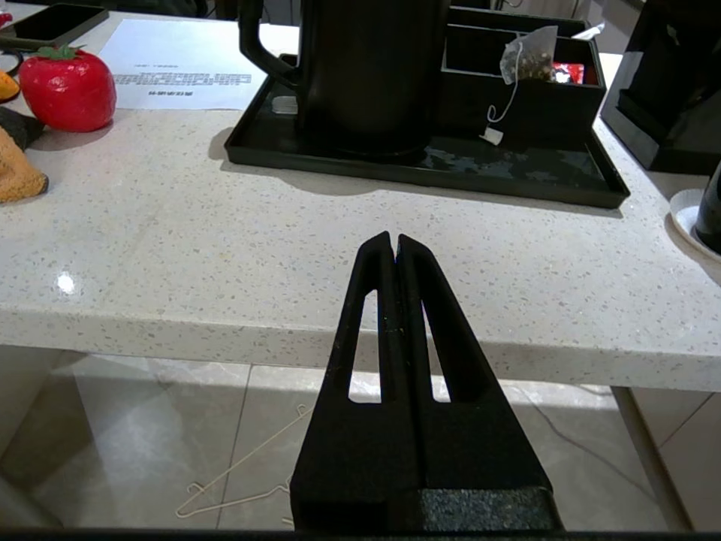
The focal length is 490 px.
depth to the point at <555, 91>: 47.1 centimeters.
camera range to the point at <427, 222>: 39.1 centimeters.
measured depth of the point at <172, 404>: 115.4 centimeters.
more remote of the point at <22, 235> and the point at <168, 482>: The point at <168, 482>.
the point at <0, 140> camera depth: 32.8 centimeters.
